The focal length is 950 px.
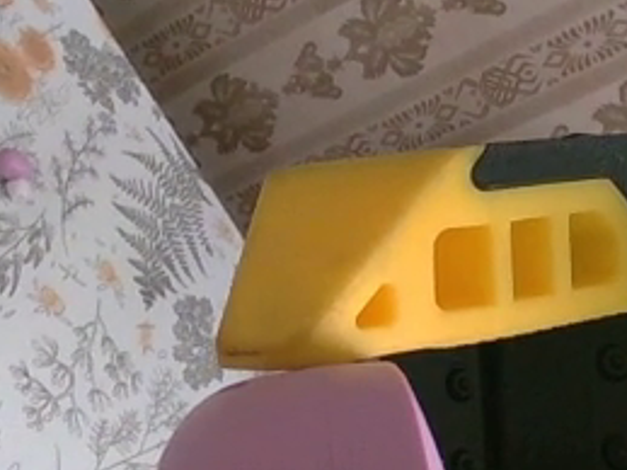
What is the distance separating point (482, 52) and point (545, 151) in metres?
0.573

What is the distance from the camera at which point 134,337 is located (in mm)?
549

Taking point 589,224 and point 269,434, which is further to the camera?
point 589,224

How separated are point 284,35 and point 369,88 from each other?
0.245 ft

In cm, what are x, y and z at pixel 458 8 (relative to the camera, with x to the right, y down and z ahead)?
(10.3, -16.0, 67.2)

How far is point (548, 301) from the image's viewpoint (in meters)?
0.128

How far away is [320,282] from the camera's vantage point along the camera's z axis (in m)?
0.114

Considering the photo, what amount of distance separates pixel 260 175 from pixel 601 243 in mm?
632

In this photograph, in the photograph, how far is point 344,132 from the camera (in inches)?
28.70

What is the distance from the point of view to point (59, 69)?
59.1cm

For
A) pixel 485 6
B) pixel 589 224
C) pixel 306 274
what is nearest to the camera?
pixel 306 274

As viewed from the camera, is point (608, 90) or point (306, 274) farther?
point (608, 90)

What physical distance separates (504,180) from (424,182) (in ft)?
0.042

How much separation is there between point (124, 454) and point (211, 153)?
0.317m

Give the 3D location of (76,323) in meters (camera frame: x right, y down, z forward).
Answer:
(-0.129, 0.048, 0.510)

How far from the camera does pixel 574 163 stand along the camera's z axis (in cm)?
13.2

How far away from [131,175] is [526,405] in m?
0.474

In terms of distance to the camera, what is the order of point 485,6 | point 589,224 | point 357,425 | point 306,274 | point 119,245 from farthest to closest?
point 485,6 > point 119,245 > point 589,224 > point 306,274 > point 357,425

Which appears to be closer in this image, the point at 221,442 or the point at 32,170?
the point at 221,442

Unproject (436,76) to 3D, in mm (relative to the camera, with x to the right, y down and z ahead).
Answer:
(90, -116, 697)

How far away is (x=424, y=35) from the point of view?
0.684m

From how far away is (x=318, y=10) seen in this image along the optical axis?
2.268ft

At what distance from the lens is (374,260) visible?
113mm
